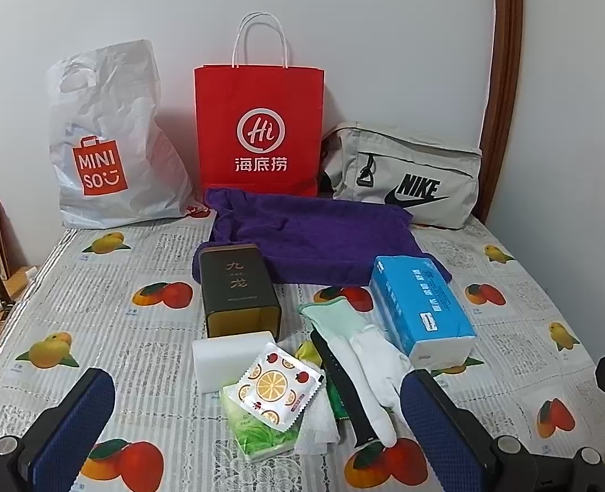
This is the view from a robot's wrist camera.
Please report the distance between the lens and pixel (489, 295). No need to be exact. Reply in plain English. It's roughly 51 centimetres from the lens.
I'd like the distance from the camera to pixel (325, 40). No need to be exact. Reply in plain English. Approximately 63 centimetres.
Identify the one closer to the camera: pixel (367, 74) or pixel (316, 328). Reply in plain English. Pixel (316, 328).
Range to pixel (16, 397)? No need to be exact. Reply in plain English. It's about 25 centimetres away.
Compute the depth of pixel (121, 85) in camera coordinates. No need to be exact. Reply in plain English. Its depth is about 43 centimetres.
